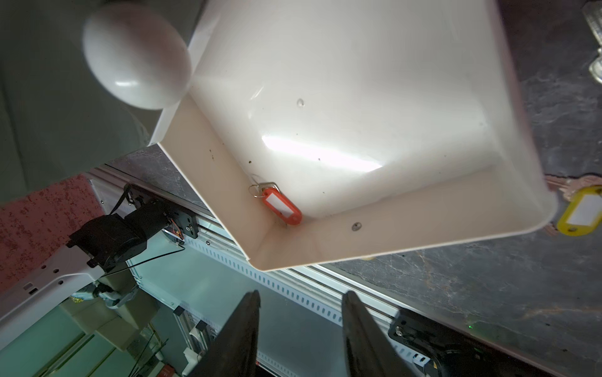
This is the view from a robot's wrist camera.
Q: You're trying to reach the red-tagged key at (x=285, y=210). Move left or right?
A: left
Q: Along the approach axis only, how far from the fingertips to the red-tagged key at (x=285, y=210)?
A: 12.4cm
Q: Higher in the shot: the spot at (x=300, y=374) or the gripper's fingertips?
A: the gripper's fingertips
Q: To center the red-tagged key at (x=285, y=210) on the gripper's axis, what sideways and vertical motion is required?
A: 1.4cm to the left; 3.2cm down
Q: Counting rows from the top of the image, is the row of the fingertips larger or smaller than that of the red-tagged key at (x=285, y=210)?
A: larger
